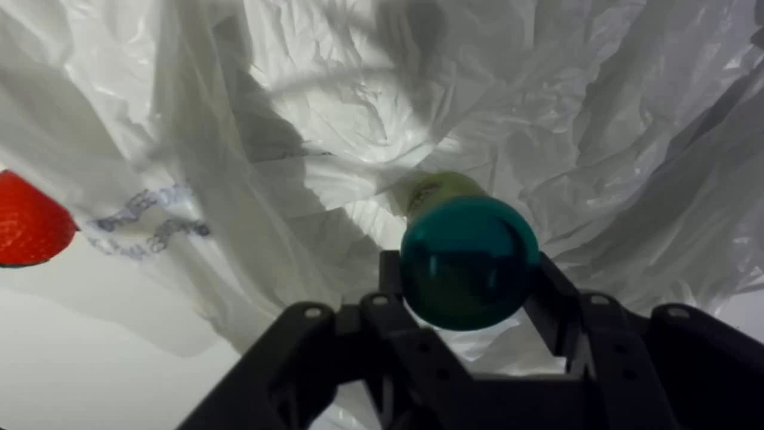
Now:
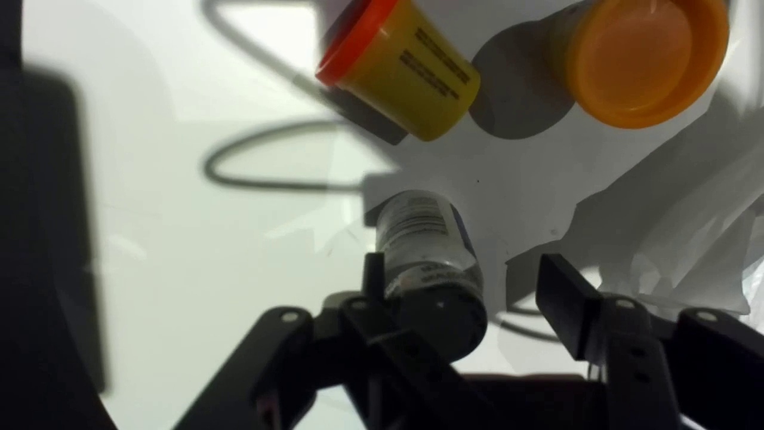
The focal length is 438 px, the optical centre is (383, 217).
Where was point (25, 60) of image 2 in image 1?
out of view
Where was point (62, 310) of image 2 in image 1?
out of view
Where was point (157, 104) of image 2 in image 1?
out of view
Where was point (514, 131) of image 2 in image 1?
out of view
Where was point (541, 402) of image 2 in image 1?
on the gripper
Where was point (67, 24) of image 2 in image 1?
out of view
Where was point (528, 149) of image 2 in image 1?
out of view
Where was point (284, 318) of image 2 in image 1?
on the gripper
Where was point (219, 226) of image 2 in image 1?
out of view
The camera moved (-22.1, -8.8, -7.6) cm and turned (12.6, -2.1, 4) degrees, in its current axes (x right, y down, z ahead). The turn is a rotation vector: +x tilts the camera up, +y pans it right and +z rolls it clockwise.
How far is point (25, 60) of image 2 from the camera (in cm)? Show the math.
In image 1: out of view, so can't triangulate
Depth ≈ 20.8 cm
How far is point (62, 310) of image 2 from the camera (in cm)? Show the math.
In image 1: out of view, so can't triangulate
Depth ≈ 27.1 cm
